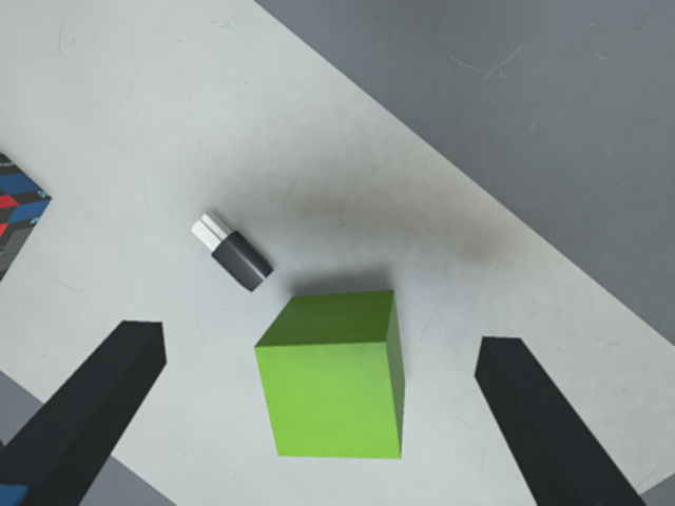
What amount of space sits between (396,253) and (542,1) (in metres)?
0.114

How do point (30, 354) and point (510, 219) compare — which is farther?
point (30, 354)

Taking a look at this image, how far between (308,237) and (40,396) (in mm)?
213

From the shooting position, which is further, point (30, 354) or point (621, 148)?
point (30, 354)

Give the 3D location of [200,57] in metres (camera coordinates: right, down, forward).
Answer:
(-0.061, -0.087, 0.184)

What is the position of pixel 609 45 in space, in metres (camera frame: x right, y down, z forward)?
(0.102, -0.078, 0.155)

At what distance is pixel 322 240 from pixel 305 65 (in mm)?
78

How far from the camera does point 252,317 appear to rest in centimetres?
21.8

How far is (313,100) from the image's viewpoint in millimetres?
180

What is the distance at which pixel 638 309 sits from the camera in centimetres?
18.0

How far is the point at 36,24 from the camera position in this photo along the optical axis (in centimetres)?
19.4

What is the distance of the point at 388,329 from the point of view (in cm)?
16.1

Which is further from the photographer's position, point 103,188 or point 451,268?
point 103,188

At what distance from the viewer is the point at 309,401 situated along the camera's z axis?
163 millimetres

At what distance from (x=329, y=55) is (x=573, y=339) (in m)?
0.167

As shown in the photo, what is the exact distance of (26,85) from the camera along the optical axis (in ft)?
0.670

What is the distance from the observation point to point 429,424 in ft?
0.708
